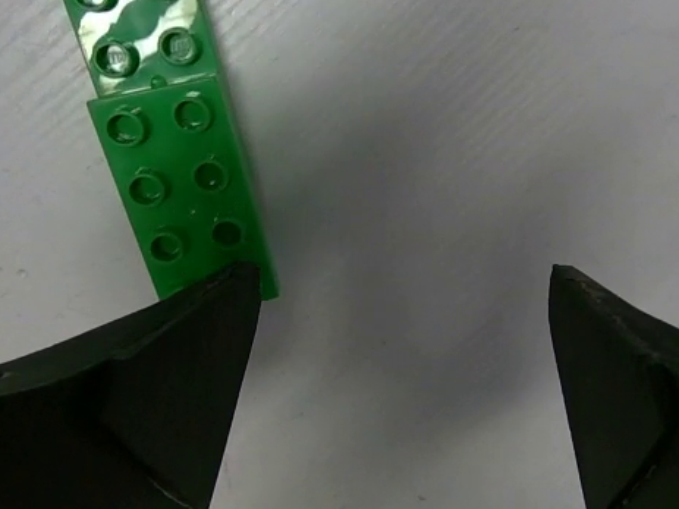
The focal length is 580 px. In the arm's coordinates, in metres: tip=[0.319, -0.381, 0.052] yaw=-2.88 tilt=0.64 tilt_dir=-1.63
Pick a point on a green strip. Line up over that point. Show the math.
Green strip: at (185, 185)
Going straight down, the gripper lands at: (379, 234)
Gap right in the image ≈ -0.053 m
Gap up in the image ≈ 0.023 m
Image right, in the arm's axes = (cos(yaw), sin(yaw)) = (cos(-2.88), sin(-2.88)) = (-0.966, -0.259)
Image up, in the arm's axes = (-sin(yaw), cos(yaw)) = (0.259, -0.966)
Move = gap right × image right + gap up × image up = -0.053 × (-0.966, -0.259) + 0.023 × (0.259, -0.966) = (0.057, -0.008) m
New position = tip + move = (0.319, -0.381) + (0.057, -0.008) = (0.376, -0.389) m
Length of the move = √(0.057² + (-0.008)²) = 0.058 m
Lined up to begin with (within 0.02 m)? 0.058 ≥ 0.02, so no
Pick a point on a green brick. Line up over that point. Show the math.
Green brick: at (137, 18)
Going straight down, the gripper lands at: (379, 234)
Gap right in the image ≈ -0.061 m
Gap up in the image ≈ 0.065 m
Image right, in the arm's axes = (cos(yaw), sin(yaw)) = (cos(-2.88), sin(-2.88)) = (-0.966, -0.259)
Image up, in the arm's axes = (-sin(yaw), cos(yaw)) = (0.259, -0.966)
Move = gap right × image right + gap up × image up = -0.061 × (-0.966, -0.259) + 0.065 × (0.259, -0.966) = (0.076, -0.047) m
New position = tip + move = (0.319, -0.381) + (0.076, -0.047) = (0.395, -0.428) m
Length of the move = √(0.076² + (-0.047)²) = 0.089 m
Lined up to begin with (within 0.02 m)? 0.089 ≥ 0.02, so no
